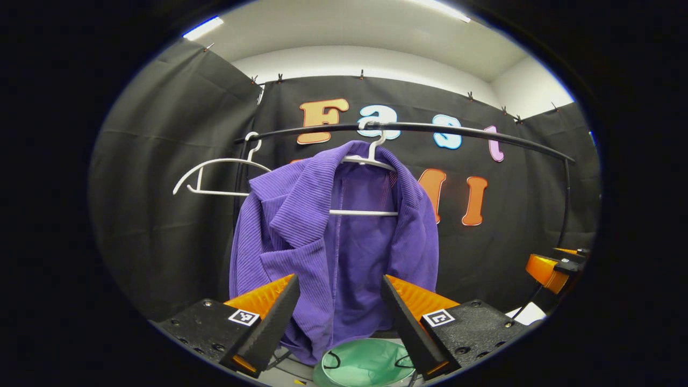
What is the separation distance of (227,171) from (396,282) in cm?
87.5

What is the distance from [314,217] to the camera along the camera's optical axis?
8.50 inches

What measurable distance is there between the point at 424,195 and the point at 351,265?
0.220m

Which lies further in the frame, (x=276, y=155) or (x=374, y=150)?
(x=276, y=155)

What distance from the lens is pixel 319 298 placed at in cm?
21.2

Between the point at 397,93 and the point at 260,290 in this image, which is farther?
the point at 397,93

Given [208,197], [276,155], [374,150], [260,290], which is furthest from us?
[276,155]

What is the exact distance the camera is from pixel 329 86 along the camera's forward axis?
0.824m

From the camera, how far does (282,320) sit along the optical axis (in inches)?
3.24

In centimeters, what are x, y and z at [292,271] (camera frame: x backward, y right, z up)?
(-20.3, -6.8, -11.4)

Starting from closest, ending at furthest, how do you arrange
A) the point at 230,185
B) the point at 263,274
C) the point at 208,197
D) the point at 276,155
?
the point at 263,274 → the point at 208,197 → the point at 230,185 → the point at 276,155

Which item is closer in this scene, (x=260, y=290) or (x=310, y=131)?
(x=260, y=290)

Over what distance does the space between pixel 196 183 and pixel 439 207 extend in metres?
1.106

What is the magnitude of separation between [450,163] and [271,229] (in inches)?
32.81

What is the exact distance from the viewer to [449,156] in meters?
0.714

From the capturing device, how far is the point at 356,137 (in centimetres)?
78.7

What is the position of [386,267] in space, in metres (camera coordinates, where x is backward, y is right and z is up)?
(-0.325, 0.091, -0.170)

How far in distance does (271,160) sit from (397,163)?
0.774 meters

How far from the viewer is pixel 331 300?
0.724 feet

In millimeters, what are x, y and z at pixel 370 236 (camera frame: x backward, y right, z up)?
(-313, 50, -85)

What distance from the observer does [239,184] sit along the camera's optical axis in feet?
1.306

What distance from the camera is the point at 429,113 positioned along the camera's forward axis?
29.01 inches

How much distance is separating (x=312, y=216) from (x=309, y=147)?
26.74 inches
